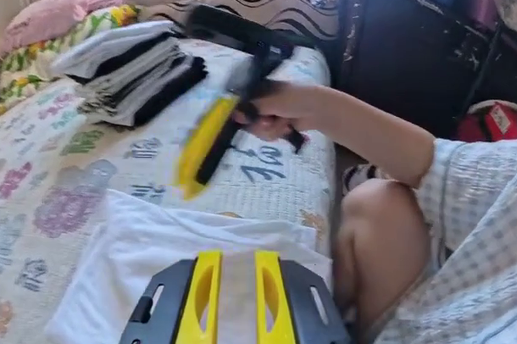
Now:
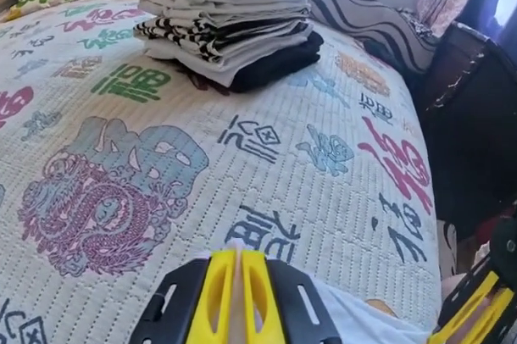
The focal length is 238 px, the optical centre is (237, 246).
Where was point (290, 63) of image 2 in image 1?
[178, 89]
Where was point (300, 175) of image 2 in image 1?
[170, 159]
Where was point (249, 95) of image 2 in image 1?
[148, 123]
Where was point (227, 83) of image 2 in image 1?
[130, 123]
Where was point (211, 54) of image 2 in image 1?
[111, 112]
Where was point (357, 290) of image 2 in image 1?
[205, 210]
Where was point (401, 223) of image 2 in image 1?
[256, 160]
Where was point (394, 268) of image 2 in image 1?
[243, 190]
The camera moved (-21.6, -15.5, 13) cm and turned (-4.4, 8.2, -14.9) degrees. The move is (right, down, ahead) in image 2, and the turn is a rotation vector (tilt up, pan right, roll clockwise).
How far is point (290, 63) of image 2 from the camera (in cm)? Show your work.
Same point in image 1: (178, 89)
Lens distortion: too large to triangulate
Depth: about 36.3 cm
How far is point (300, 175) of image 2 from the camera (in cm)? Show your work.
Same point in image 1: (170, 159)
Lens distortion: too large to triangulate
Depth: about 27.8 cm
